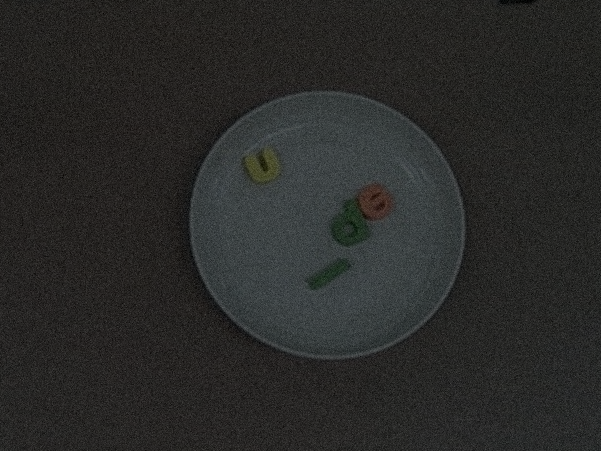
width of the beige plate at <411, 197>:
20cm
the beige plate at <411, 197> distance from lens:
56cm
